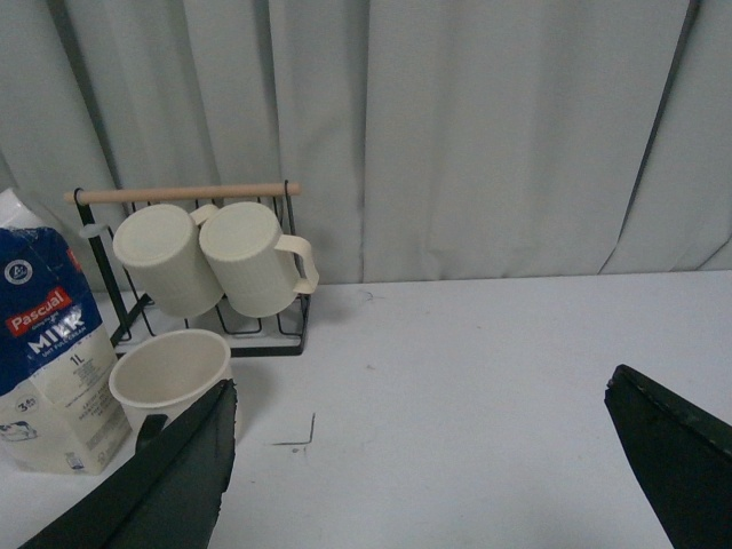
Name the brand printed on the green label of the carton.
The label is red rather than green, and the brand on it is Pascual.
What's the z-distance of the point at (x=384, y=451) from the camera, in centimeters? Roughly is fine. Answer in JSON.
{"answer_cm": 40}
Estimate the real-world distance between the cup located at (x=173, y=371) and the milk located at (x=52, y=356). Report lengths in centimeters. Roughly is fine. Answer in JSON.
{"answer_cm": 11}
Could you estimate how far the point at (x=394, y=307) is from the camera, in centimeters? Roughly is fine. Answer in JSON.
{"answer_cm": 59}
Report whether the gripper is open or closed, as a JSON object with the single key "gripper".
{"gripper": "open"}
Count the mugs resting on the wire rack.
Two mugs
